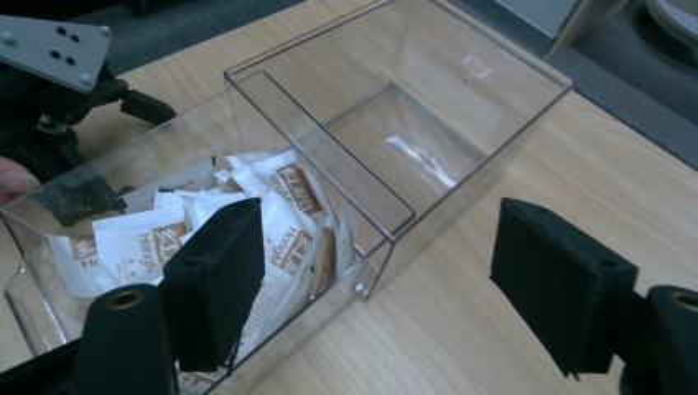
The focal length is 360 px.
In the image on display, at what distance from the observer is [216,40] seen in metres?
0.41

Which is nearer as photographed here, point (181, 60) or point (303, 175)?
point (303, 175)

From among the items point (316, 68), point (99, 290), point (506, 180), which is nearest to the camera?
point (99, 290)

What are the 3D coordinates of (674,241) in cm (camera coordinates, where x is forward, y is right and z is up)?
(32.3, 29.6, -4.0)

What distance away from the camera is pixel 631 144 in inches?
15.01

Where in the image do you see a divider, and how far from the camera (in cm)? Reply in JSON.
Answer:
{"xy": [338, 148], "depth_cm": 21.0}

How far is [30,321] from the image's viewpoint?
164 mm

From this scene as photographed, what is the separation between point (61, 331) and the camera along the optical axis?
0.539 feet

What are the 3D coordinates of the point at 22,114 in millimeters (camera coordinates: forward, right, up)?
(221, -203, 52)

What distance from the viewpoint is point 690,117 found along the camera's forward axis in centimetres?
130.3

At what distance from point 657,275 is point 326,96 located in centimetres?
32.7

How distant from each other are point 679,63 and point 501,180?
173.7cm

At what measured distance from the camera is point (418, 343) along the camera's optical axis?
26.0 centimetres

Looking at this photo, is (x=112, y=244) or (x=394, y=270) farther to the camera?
(x=394, y=270)

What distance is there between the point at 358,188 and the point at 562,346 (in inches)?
5.21

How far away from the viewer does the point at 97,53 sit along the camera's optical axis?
220 mm

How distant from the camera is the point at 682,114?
1310 mm

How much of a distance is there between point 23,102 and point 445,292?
1.015 feet
